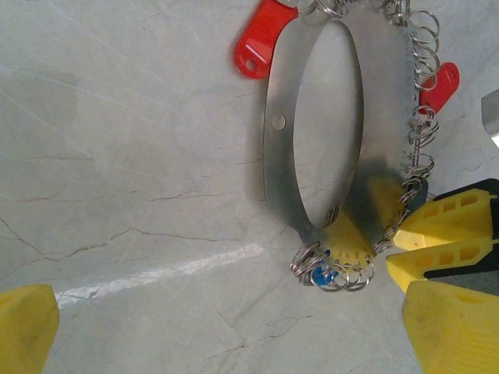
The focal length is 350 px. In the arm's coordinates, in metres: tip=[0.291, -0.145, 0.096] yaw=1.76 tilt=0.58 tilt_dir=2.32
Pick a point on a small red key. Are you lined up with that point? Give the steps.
Small red key: pixel (436, 98)
Going straight down, the gripper lands at: (145, 223)
Offset right in the picture ≈ 0.203 m
Offset up in the picture ≈ 0.060 m
Picture right, in the arm's axes = (cos(yaw), sin(yaw)) = (cos(1.76), sin(1.76)) = (-0.188, 0.982)
Picture up, in the arm's axes = (-sin(yaw), cos(yaw)) = (-0.982, -0.188)
Move = offset right · picture right + offset up · picture up = 0.203 · (-0.188, 0.982) + 0.060 · (-0.982, -0.188) = (-0.097, 0.188) m
Goal = tip + move = (0.291, -0.145) + (-0.097, 0.188) = (0.194, 0.043) m
Distance to move = √((-0.097)² + 0.188²) = 0.212 m
Lined up (within 0.02 m)? 0.212 ≥ 0.02, so no
